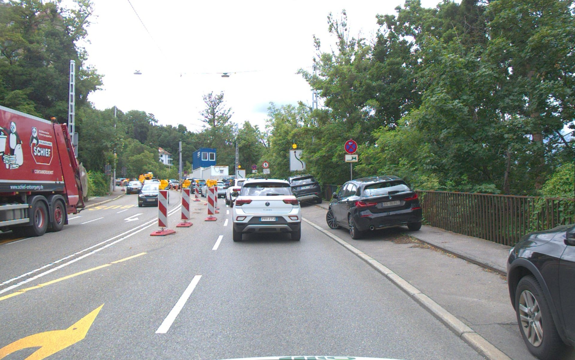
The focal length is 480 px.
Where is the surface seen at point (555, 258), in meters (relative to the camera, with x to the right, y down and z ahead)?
(2.03, 0.59, 3.73)

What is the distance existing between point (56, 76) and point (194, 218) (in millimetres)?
33994

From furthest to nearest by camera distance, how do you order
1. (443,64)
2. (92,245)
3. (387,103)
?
(387,103)
(443,64)
(92,245)

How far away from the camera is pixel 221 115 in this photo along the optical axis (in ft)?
253

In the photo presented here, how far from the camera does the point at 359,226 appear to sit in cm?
1189

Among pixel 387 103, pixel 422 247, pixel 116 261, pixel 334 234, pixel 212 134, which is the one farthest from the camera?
pixel 212 134

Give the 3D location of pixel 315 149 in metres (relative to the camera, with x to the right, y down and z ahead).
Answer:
(1.46, -1.68, 30.74)

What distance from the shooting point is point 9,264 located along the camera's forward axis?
949cm

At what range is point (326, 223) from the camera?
1682 cm

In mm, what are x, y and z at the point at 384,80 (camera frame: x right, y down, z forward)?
(5682, -5665, 29885)

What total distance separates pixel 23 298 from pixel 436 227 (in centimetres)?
971

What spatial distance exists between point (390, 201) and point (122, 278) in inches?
255

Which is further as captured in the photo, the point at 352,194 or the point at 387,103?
the point at 387,103

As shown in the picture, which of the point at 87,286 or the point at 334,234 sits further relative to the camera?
the point at 334,234

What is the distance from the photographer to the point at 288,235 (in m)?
11.7

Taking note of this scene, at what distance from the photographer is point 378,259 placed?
9.02 m

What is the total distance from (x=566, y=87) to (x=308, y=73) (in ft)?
57.2

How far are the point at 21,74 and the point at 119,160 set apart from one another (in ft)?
42.9

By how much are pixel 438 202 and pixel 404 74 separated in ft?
53.6

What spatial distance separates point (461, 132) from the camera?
15.7 meters

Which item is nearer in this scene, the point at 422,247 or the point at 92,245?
the point at 422,247

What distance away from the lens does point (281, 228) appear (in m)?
11.6

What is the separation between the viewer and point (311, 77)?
1168 inches
